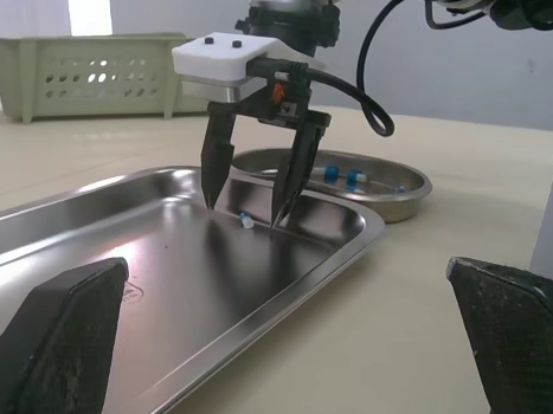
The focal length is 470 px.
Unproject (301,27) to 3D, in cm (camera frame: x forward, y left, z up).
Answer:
(32.0, -1.7, 12.2)

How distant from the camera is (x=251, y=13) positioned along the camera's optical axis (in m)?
0.327

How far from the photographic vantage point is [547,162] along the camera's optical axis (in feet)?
1.799

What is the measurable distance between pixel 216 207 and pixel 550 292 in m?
0.308

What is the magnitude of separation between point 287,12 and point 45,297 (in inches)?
11.20

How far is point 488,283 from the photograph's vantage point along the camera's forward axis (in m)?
0.087

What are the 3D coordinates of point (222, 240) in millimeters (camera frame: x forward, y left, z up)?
(320, 37, -24)

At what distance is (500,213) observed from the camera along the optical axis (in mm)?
392

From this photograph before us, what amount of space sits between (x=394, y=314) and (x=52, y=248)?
22.2 cm

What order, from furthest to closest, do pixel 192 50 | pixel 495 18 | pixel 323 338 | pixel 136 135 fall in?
1. pixel 136 135
2. pixel 495 18
3. pixel 192 50
4. pixel 323 338

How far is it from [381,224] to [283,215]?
0.240ft

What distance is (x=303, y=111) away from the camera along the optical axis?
1.003ft

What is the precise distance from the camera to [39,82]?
64.2 centimetres

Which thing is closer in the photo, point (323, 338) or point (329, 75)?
point (323, 338)

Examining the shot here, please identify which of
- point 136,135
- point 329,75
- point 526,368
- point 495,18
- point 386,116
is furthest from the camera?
point 136,135

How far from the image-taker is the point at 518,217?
38.5 cm

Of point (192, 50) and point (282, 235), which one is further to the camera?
point (282, 235)

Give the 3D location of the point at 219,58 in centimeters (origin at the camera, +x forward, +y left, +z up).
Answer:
(25.3, 3.0, 8.0)

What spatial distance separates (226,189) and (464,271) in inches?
11.14

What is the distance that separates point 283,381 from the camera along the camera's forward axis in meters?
0.194

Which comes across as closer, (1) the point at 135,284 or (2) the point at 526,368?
(2) the point at 526,368

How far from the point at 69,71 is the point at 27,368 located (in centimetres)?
67.9

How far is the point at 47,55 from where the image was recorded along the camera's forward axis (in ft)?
2.071
